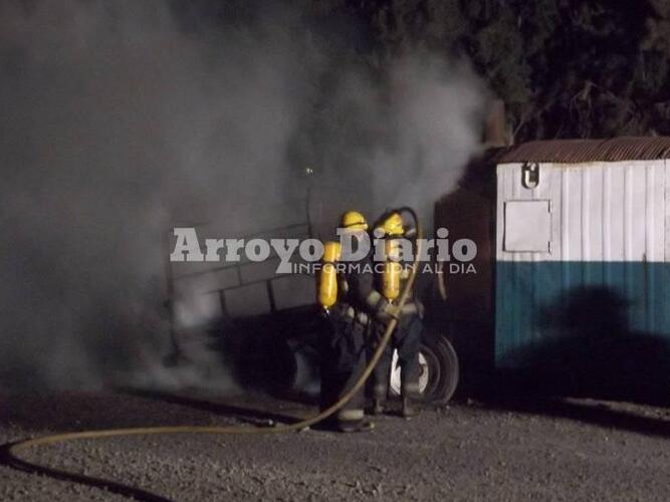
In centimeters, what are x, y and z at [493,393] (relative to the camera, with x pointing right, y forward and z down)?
(171, 1261, 153)

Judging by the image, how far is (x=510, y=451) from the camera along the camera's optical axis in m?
9.26

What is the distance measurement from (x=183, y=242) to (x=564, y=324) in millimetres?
4570

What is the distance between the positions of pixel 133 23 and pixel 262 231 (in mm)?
3920

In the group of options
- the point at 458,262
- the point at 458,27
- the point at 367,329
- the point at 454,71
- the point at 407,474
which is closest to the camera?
the point at 407,474

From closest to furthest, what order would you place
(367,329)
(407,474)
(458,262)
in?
1. (407,474)
2. (367,329)
3. (458,262)

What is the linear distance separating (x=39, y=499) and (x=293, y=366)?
193 inches

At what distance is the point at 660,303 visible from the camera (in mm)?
11023

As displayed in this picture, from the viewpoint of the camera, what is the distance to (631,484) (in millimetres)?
8114

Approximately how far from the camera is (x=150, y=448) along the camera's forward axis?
9205 millimetres

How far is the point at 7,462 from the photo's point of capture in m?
8.60

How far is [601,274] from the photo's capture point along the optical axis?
1125 centimetres

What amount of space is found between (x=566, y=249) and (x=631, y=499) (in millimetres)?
4091

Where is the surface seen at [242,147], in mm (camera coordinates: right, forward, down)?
(-1154, 14560, -1298)

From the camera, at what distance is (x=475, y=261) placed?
12.3m

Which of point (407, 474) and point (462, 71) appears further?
point (462, 71)

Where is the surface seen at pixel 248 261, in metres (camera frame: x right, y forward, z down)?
(-0.99, 13.33, 0.12)

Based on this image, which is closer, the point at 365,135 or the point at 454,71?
the point at 365,135

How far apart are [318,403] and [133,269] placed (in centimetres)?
403

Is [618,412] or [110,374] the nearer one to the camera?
[618,412]

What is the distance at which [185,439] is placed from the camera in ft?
31.6

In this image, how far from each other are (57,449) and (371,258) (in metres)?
3.30

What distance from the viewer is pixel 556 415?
36.6 ft
